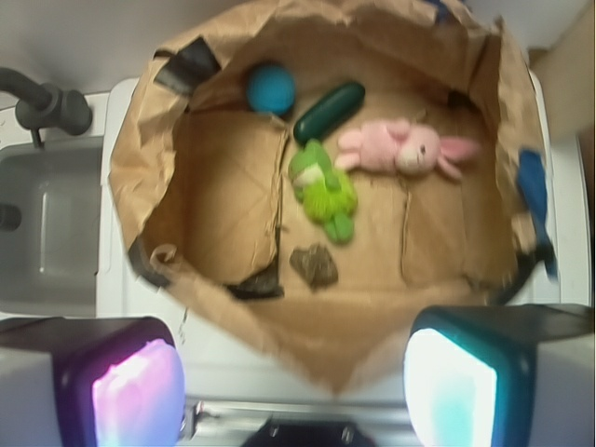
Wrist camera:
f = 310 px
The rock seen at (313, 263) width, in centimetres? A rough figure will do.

Roughly 3cm.

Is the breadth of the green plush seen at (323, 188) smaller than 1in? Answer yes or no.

No.

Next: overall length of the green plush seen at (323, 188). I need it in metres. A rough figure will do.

Roughly 0.07m.

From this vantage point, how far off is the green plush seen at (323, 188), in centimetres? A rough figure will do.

Roughly 23cm.

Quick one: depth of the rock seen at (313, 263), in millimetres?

Roughly 237mm.

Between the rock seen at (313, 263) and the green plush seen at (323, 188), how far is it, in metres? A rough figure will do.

Roughly 0.06m.

